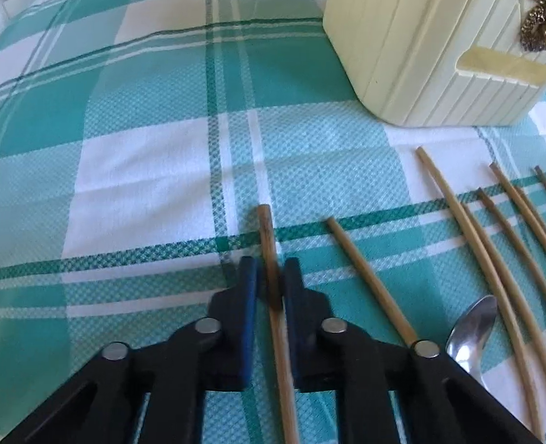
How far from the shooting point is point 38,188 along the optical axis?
132 mm

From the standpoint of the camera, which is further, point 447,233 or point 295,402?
point 447,233

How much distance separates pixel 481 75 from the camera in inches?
4.73

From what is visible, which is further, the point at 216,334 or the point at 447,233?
the point at 447,233

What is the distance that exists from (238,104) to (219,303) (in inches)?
4.47

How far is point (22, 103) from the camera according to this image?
0.509 ft

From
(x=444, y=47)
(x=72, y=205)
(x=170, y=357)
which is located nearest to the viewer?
(x=170, y=357)

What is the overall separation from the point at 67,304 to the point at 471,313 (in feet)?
0.58

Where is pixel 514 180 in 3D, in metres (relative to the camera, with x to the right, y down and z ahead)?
(0.163, -0.023, 0.153)

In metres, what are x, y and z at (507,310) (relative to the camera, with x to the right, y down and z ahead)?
(0.124, 0.051, 0.119)

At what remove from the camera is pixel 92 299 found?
115 millimetres

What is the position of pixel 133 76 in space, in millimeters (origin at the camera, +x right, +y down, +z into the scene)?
(-92, -94, 166)

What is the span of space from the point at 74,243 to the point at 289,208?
4.20 inches

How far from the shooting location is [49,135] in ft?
0.48

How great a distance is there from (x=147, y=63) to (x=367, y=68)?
0.14 meters

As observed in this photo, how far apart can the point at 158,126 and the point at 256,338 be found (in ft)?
0.39

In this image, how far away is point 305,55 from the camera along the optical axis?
18.0 centimetres

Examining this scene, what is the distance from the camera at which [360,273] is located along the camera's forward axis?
0.13m

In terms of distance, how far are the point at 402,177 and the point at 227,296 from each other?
0.11 metres

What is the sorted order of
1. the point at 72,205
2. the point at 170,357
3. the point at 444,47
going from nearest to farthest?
the point at 170,357 < the point at 444,47 < the point at 72,205

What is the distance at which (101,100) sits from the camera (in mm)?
157

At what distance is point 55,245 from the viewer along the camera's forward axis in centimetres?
12.2
